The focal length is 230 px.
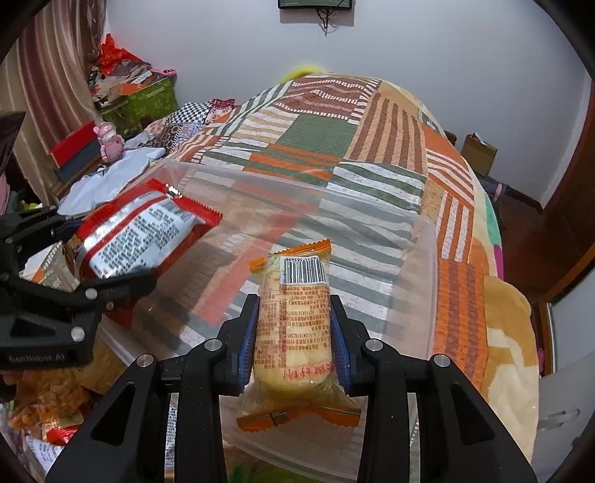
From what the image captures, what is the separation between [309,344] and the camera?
0.291 feet

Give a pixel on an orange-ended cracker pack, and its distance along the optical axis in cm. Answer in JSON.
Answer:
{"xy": [294, 316], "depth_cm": 10.0}

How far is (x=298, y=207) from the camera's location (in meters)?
0.237

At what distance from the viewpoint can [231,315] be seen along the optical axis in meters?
0.172

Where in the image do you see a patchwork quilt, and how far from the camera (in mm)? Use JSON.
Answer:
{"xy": [316, 134], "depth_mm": 342}

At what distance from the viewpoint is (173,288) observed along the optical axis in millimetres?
187

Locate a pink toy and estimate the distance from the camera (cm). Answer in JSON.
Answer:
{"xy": [110, 143], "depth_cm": 69.6}

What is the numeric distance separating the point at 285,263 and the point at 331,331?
4.5 cm

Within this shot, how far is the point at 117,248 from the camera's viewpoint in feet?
0.384

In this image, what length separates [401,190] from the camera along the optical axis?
0.264 meters

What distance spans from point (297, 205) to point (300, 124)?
212 millimetres

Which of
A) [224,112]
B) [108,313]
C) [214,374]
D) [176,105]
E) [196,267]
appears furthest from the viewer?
[176,105]

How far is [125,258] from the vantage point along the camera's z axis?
11.6 centimetres

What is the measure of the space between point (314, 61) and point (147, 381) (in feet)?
4.914

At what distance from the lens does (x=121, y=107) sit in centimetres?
96.8

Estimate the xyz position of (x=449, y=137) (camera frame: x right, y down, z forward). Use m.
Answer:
(0.576, -0.398, 0.620)

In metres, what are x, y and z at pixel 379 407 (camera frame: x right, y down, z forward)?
(0.025, 0.044, 0.049)

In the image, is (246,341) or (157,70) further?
(157,70)

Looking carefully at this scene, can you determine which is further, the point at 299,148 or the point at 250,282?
the point at 299,148

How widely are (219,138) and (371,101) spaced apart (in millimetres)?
310
